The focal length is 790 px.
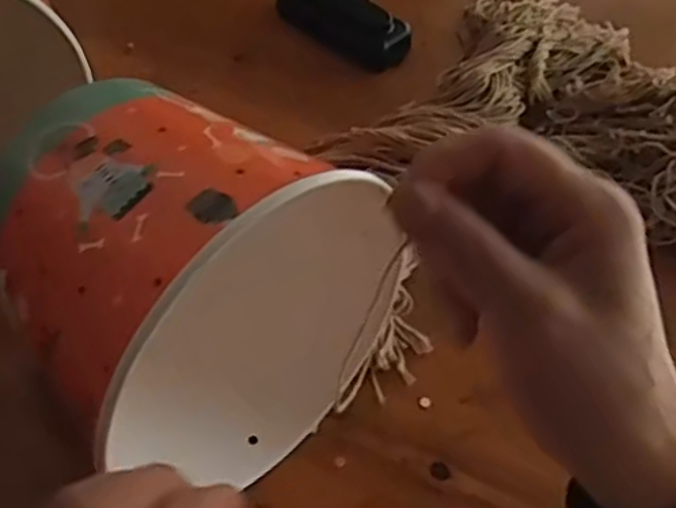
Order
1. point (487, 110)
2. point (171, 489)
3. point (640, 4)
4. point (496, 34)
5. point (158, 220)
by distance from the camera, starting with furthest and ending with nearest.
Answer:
point (640, 4), point (496, 34), point (487, 110), point (158, 220), point (171, 489)

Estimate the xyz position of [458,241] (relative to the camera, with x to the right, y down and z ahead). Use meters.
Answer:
(0.036, -0.004, 0.241)

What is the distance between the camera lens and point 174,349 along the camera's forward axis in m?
0.388

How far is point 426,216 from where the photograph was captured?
245 millimetres

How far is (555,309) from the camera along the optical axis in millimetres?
236

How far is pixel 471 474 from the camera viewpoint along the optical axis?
39.7 centimetres

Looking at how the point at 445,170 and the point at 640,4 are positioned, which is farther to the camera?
the point at 640,4

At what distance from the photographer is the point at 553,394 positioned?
0.246 meters

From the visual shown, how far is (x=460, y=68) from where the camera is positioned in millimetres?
551

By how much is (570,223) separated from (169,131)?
0.540 ft

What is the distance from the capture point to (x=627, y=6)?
69.2 centimetres

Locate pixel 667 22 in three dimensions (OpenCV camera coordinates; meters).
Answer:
(0.277, -0.195, 0.664)

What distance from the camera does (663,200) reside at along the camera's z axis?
476 millimetres

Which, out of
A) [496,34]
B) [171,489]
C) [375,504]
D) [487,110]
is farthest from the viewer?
[496,34]

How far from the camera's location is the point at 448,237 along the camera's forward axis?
0.243 meters

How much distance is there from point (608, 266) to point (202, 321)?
21.3 cm

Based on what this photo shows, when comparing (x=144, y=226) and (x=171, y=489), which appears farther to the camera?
(x=144, y=226)

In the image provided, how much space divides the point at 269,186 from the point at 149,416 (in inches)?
5.79

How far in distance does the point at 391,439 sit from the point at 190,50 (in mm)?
326

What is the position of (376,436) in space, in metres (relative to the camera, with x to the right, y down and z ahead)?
(0.019, 0.090, 0.405)

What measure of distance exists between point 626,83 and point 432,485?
30.8cm

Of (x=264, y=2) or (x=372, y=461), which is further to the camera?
(x=264, y=2)

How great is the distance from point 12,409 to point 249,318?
0.423ft
